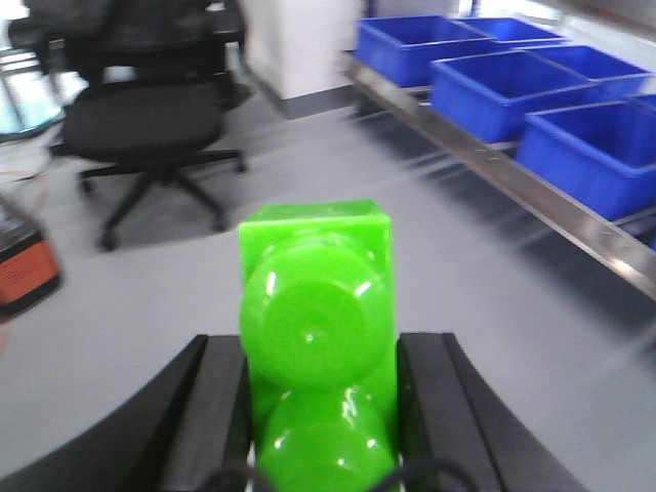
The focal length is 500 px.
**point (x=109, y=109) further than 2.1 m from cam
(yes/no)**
no

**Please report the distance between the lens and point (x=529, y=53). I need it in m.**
1.89 m

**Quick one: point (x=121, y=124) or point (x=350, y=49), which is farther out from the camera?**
point (x=350, y=49)

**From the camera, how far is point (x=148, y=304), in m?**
1.54 m

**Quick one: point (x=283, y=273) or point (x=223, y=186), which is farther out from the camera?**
point (x=223, y=186)

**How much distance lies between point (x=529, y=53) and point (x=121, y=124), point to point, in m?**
1.46 m

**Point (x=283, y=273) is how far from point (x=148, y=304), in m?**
1.54 m

